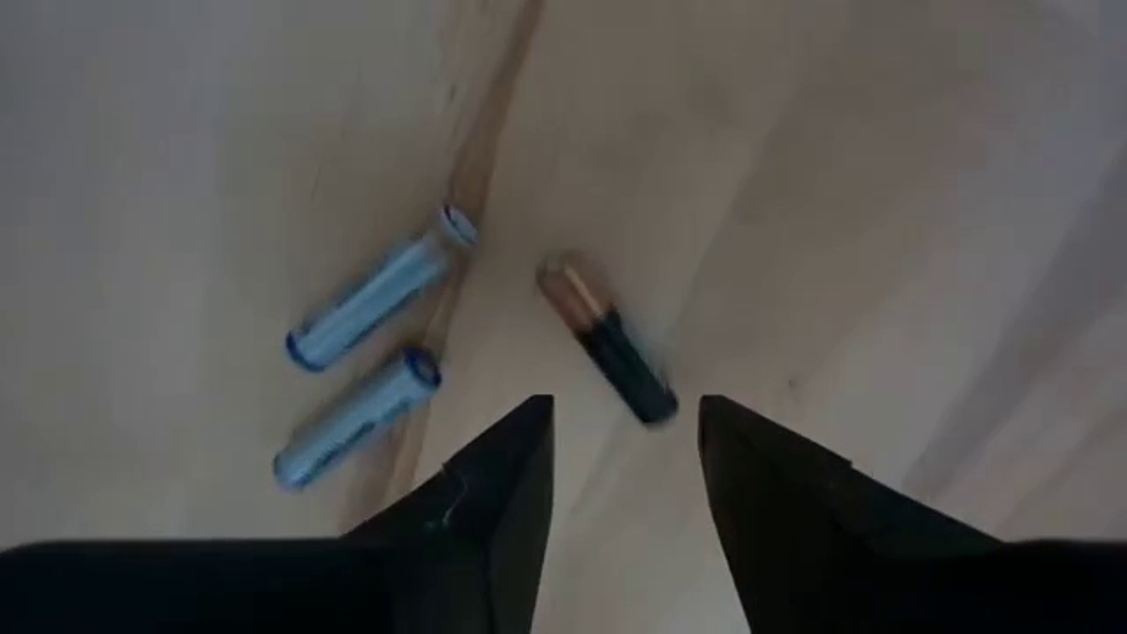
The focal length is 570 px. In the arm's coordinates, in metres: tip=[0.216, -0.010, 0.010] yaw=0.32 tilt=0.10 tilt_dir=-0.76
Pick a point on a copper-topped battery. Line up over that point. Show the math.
Copper-topped battery: pixel (606, 339)
Where the gripper would land: (613, 374)
Gap right in the image: about -0.002 m
Gap up in the image: about 0.009 m
Image right, in the arm's axes = (cos(yaw), sin(yaw)) = (cos(0.32), sin(0.32)) = (0.949, 0.315)
Image up, in the arm's axes = (-sin(yaw), cos(yaw)) = (-0.315, 0.949)
Move = gap right * image right + gap up * image up = -0.002 * (0.949, 0.315) + 0.009 * (-0.315, 0.949) = (-0.005, 0.008) m
New position = tip + move = (0.216, -0.010) + (-0.005, 0.008) = (0.211, -0.002) m
Length of the move = sqrt((-0.005)^2 + 0.008^2) = 0.009 m
Already lined up (within 0.02 m)? 0.009 < 0.02, so yes
